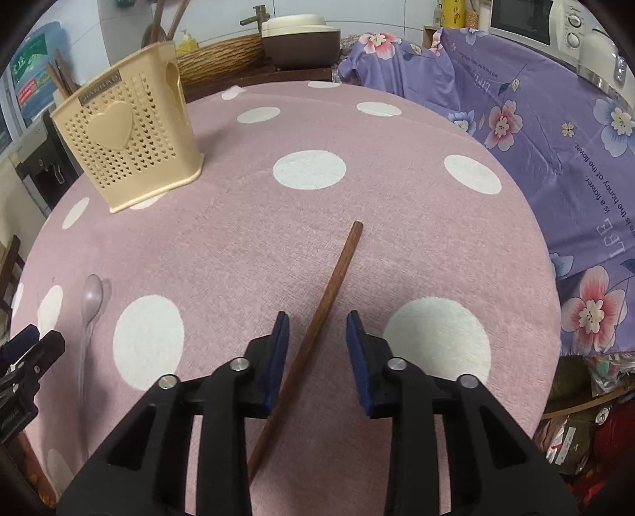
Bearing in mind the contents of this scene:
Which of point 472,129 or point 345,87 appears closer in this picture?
point 345,87

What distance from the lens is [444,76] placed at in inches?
22.04

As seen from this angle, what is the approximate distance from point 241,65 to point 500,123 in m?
0.81

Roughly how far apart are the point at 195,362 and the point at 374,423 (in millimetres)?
104

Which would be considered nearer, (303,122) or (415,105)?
(303,122)

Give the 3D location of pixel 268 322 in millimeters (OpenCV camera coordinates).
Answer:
(-28, 38, 135)

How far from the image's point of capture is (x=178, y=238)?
180 millimetres

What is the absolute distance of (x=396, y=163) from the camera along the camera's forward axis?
0.22m

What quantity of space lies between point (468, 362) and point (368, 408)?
8.4 cm

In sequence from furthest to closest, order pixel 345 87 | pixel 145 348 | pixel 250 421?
pixel 345 87 > pixel 145 348 > pixel 250 421

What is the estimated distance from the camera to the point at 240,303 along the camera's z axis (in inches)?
5.63

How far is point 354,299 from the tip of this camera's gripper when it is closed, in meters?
0.03

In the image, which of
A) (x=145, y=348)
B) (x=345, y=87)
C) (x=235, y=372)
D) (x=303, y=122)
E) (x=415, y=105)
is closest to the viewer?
(x=235, y=372)

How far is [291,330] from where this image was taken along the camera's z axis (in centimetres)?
13.2

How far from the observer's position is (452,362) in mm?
112

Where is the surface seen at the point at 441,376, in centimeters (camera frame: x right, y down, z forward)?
(6.7, 6.5, 10.8)

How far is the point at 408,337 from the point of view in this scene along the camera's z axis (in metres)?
0.12

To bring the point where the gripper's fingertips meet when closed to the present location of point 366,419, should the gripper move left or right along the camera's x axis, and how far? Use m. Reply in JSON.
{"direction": "right", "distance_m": 0.023}

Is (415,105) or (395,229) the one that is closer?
(395,229)

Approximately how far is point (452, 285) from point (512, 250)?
0.08 m

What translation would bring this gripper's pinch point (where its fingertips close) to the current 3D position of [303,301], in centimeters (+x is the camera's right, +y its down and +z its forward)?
(-0.9, -1.0, 1.3)

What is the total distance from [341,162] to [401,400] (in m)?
0.21

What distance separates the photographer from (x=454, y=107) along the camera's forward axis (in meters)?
0.63

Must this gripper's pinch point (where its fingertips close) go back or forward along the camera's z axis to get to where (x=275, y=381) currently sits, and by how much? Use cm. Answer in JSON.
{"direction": "back", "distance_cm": 5.1}

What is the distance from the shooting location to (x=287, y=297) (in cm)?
14.4

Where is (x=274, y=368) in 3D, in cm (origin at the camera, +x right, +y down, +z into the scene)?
(-1.6, 4.1, 8.1)

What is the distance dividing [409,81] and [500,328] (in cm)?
72.3
